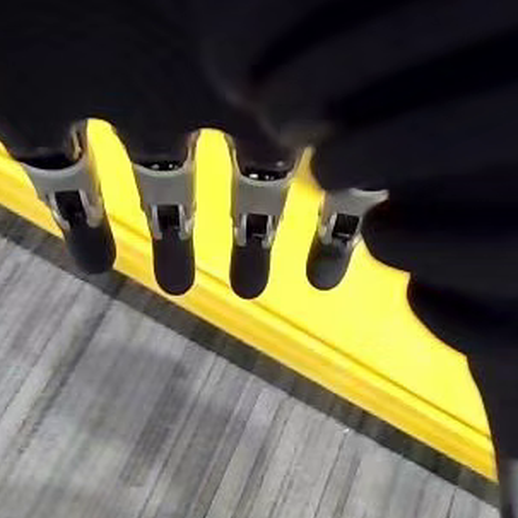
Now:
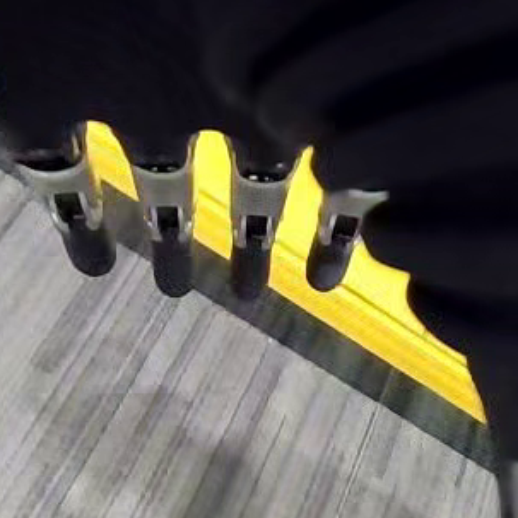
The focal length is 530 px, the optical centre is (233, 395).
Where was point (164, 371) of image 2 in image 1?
[248, 473]
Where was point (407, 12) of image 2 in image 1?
on the gripper
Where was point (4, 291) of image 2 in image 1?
[89, 406]
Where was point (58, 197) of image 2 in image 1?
on the gripper
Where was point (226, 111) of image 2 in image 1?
on the gripper
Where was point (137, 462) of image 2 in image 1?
out of view
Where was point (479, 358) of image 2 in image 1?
on the gripper
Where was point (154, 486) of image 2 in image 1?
out of view
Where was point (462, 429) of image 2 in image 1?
out of view
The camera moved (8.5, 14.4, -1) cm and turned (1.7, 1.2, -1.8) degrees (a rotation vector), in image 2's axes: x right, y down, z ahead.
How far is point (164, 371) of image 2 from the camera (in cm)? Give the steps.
In image 1: (248, 473)
Lens distortion: small
Without the rotation = (248, 473) rotated by (-1.7, -1.2, 1.8) degrees = (234, 489)
Shift in y = 489 - 371 = 118 px
Pixels from centre = 489 - 395 = 94 px
Depth = (focal length * move down - pixels from centre * move ahead) / shift = (530 * 14.4 - 94 * (-1)) / 118 = (7632 - (-94)) / 118 = 7726 / 118 = 65.5 cm
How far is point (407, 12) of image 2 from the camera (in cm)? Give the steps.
In image 1: it moves with the camera, so can't triangulate
Depth by eye ≈ 4.4 cm
